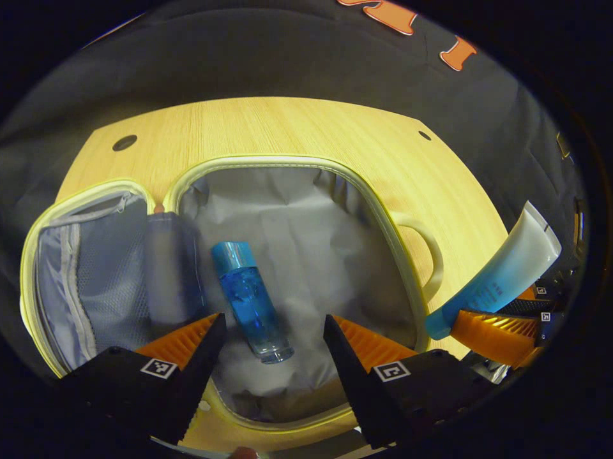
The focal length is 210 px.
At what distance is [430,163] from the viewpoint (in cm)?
48.8

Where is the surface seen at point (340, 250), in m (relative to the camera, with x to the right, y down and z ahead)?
(0.043, 0.030, 0.253)

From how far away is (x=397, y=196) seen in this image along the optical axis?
1.181ft

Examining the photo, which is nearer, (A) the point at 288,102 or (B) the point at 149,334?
(B) the point at 149,334

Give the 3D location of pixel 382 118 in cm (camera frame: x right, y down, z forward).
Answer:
(26.4, -41.0, 54.6)

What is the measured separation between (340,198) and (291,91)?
40.5 centimetres

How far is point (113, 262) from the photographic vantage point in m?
0.134

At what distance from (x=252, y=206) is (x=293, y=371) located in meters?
0.235

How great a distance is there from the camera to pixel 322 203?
0.893 feet

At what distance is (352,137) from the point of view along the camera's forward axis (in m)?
0.427

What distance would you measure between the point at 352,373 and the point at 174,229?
18.5 cm

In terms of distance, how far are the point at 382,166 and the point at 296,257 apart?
302mm

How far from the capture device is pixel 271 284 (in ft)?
0.715

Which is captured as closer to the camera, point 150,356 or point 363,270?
point 150,356

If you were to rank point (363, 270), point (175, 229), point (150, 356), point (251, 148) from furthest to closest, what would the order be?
1. point (251, 148)
2. point (363, 270)
3. point (175, 229)
4. point (150, 356)

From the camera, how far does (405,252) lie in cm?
19.3

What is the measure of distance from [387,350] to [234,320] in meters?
0.153

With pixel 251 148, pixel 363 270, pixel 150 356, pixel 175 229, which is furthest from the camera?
pixel 251 148

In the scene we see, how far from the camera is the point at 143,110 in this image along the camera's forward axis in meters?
0.294

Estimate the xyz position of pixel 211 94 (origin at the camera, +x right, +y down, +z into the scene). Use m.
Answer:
(-0.211, -0.376, 0.351)

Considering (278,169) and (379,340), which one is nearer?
(379,340)

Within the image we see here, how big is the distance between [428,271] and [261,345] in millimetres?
285

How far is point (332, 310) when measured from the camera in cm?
22.0
